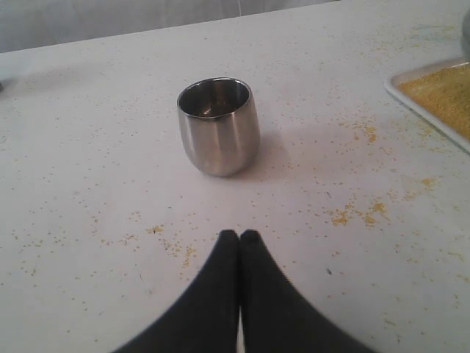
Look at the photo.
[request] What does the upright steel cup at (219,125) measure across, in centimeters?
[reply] 7.3 cm
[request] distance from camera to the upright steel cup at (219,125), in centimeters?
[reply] 30.4 cm
